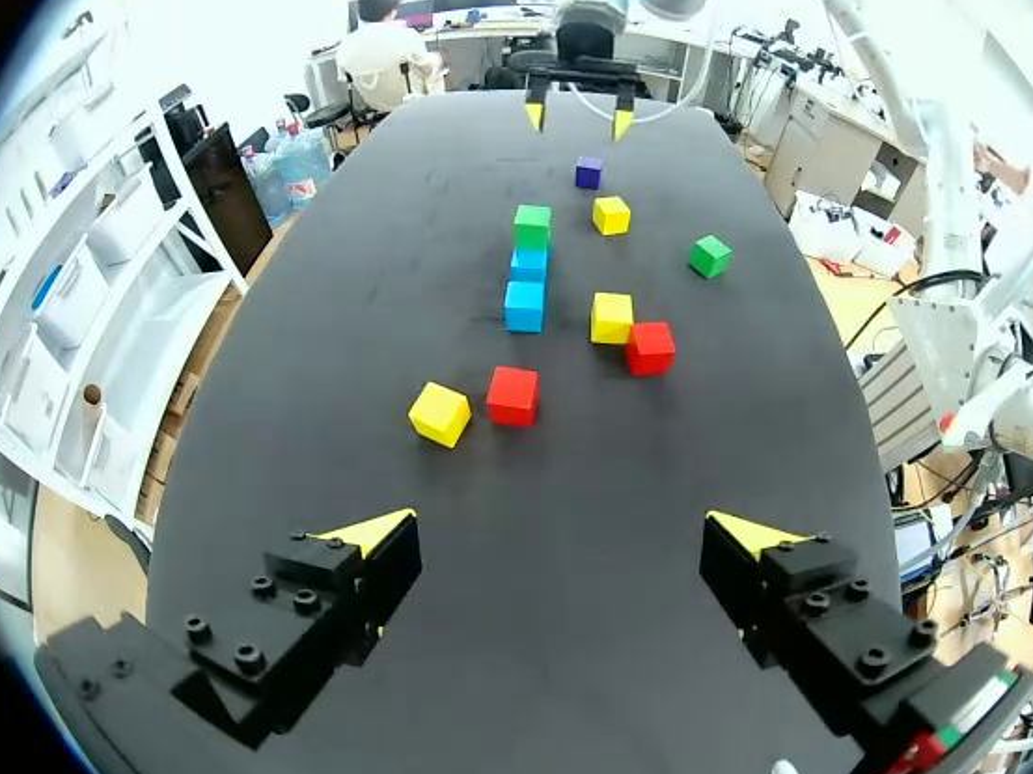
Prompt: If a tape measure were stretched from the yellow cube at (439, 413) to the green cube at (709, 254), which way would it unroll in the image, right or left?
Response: Right

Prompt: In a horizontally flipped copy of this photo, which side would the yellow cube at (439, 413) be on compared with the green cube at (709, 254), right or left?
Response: Right

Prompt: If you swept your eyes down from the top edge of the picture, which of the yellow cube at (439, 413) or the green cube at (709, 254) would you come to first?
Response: The green cube

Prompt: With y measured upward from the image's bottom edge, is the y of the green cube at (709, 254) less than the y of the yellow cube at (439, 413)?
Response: No

